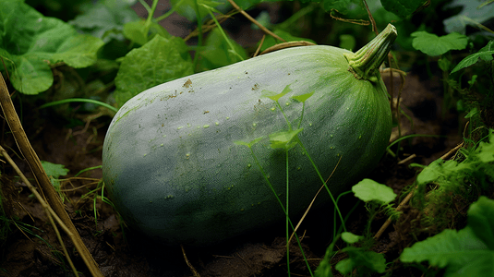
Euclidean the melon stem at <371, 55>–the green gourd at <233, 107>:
0.17 m
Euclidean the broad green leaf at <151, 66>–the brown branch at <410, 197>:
0.40 m
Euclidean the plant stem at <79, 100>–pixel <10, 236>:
0.21 m
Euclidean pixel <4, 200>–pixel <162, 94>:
0.22 m
